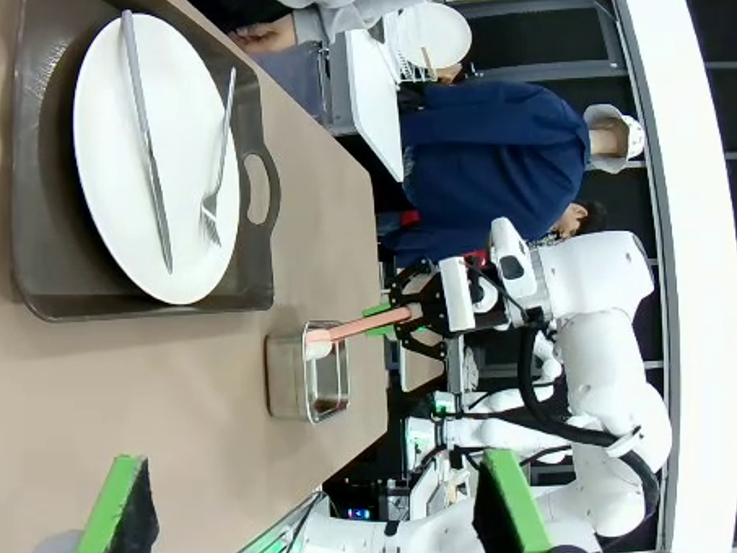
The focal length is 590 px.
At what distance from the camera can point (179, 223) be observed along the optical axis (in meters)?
0.51

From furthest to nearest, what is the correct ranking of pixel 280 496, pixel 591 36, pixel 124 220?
pixel 591 36 > pixel 280 496 > pixel 124 220

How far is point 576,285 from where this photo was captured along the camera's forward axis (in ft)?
2.11

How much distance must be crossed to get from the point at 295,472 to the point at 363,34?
1.20 meters

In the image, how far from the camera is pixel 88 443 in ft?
1.25

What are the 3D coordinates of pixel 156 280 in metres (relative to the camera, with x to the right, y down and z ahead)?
(-0.172, 0.002, 0.461)

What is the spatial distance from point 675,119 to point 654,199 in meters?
0.61

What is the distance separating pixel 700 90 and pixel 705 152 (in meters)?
0.47

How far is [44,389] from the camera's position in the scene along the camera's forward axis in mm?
344

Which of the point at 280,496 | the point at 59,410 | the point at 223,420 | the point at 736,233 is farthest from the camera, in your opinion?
the point at 736,233

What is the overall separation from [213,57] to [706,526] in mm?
4433

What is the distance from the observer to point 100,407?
15.69 inches

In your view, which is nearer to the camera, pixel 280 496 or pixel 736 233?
pixel 280 496

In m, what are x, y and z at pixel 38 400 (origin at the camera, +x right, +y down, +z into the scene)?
(-0.214, 0.080, 0.337)

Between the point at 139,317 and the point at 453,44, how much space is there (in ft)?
5.71

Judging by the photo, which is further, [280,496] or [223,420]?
[280,496]

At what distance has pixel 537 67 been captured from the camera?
4301 mm

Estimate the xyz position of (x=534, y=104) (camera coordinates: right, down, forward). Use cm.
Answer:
(58.6, -59.8, 196.1)

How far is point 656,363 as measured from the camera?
3872mm

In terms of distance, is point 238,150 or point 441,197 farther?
point 441,197

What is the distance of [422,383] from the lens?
2.57 meters

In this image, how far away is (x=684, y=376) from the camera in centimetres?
368.5

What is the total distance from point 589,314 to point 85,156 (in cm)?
54.7
